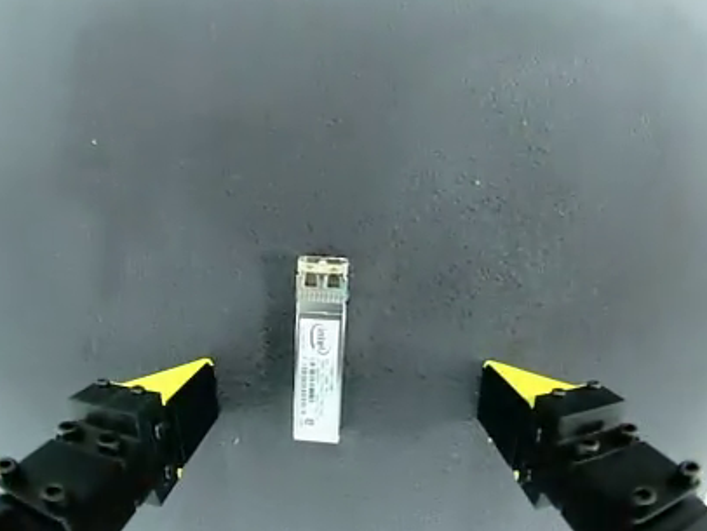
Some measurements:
From the lens, the optical module is about 3.8 inches away.
For the optical module, the width is 0.5 inches.
